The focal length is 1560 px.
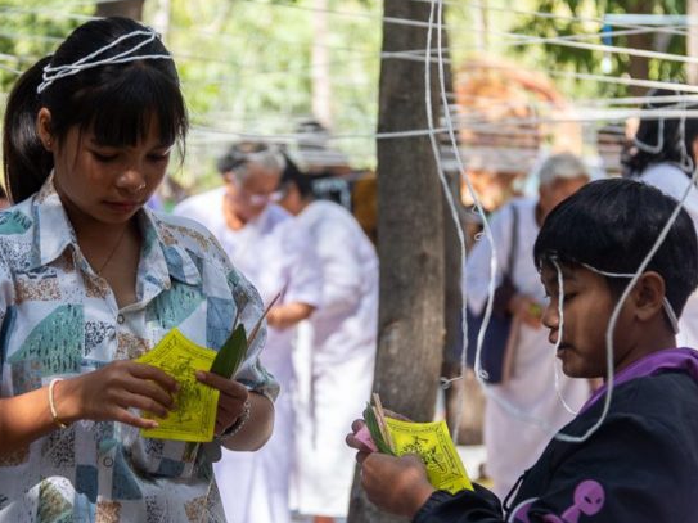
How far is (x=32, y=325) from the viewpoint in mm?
2702

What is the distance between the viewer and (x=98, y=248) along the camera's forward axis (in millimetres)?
2883

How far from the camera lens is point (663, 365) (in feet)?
8.30

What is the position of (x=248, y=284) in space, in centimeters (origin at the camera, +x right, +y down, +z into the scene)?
(-20, 5, 306)

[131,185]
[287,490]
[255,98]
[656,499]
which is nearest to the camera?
[656,499]

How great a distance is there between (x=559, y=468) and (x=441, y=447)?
265 millimetres

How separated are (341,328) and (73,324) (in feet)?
20.6

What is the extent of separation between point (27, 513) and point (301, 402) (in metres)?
6.36

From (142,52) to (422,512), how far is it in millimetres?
1030

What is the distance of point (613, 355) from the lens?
8.69ft

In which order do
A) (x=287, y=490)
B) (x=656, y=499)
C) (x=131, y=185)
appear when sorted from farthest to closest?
(x=287, y=490), (x=131, y=185), (x=656, y=499)

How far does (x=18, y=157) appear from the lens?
301 centimetres

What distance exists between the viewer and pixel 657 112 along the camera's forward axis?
5426mm

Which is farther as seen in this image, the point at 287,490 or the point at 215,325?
the point at 287,490

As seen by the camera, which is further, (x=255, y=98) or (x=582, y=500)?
(x=255, y=98)

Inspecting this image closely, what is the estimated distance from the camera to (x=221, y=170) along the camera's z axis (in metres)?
8.57

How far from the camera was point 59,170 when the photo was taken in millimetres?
2854

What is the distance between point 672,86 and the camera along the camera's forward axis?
445cm

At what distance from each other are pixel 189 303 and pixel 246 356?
0.16 metres

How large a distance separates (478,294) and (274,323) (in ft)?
3.50

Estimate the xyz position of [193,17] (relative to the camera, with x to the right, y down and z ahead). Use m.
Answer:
(-2.85, -4.47, 28.51)

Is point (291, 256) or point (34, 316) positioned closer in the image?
point (34, 316)

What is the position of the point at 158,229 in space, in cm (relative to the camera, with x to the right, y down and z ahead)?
(-36, -6, 296)
